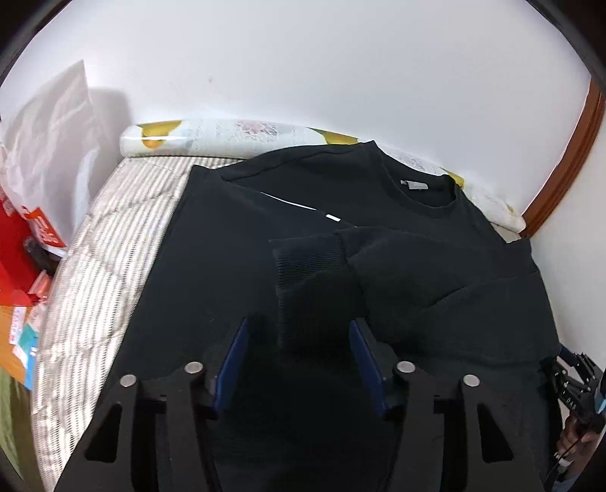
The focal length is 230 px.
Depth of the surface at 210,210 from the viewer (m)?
0.184
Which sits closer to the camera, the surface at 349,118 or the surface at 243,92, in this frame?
surface at 243,92
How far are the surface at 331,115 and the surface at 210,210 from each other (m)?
0.228
